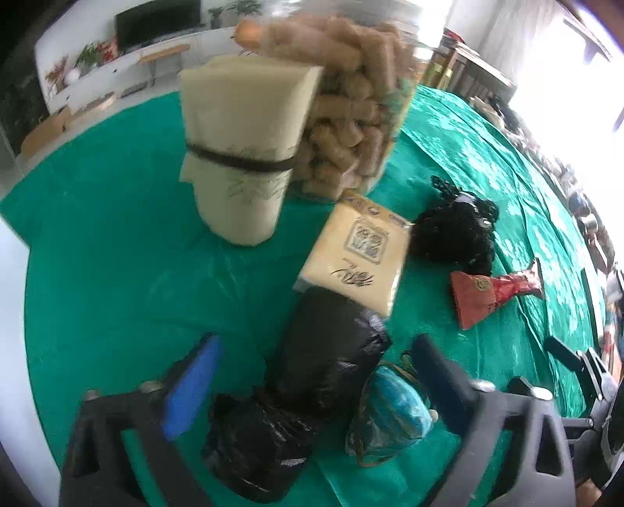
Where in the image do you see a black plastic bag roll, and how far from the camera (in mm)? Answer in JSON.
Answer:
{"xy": [307, 394], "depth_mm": 89}

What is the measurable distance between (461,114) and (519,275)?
16.96 inches

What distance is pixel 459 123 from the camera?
0.338 m

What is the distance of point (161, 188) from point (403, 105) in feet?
0.633

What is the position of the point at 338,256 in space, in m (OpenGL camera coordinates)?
(0.012, 0.006, -0.125)

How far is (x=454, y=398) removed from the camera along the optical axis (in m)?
0.063

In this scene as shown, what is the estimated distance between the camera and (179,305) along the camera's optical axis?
12.6cm

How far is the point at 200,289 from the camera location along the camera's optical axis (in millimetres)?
133

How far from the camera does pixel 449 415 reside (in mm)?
62

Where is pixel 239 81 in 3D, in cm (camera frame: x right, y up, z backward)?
(-3.2, 7.8, -7.5)

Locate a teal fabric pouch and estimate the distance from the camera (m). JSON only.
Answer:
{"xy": [385, 417], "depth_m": 0.090}

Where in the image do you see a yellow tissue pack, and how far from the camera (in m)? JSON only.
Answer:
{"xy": [359, 257], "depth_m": 0.128}

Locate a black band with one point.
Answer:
(242, 162)

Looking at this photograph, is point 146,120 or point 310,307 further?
point 146,120

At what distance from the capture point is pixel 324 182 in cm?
16.1

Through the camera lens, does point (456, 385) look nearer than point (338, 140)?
Yes

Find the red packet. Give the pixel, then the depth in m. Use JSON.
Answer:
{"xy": [491, 296], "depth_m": 0.146}

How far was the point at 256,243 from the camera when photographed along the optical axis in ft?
0.493

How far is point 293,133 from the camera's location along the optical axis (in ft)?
0.332

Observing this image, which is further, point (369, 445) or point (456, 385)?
point (369, 445)

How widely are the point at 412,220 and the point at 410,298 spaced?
2.72 inches

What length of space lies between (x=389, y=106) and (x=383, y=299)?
113 millimetres
